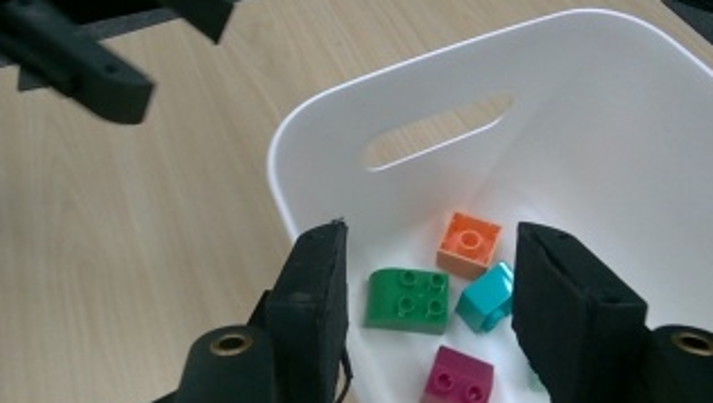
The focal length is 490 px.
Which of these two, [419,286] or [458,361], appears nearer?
[458,361]

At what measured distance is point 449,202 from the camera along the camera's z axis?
0.302 m

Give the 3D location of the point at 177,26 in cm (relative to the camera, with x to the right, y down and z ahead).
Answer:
(-15.3, -15.1, 44.3)

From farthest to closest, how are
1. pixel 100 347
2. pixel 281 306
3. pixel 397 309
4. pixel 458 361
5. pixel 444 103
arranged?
pixel 100 347 → pixel 397 309 → pixel 458 361 → pixel 444 103 → pixel 281 306

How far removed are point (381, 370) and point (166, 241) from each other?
0.164 m

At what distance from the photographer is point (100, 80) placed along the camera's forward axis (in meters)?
0.149

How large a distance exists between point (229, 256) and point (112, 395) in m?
0.101

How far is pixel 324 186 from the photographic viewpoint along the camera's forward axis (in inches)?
9.01

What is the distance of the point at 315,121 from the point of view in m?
0.194

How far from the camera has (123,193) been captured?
0.350 metres

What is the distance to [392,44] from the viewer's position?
1.392 feet

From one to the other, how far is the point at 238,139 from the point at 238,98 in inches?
1.62

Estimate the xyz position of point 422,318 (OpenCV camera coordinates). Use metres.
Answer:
(0.037, 0.065, 0.270)

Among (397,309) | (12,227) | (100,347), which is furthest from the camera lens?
(12,227)

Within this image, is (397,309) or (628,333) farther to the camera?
(397,309)

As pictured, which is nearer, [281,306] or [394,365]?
[281,306]

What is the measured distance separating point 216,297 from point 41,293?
107mm

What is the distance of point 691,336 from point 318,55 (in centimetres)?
38.9

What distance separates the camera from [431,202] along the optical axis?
0.955 ft

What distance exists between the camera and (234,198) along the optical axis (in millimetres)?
345

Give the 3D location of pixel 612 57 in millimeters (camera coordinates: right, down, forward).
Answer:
(119, -67, 224)

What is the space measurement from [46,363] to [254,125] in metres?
0.203

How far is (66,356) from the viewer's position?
0.949 ft
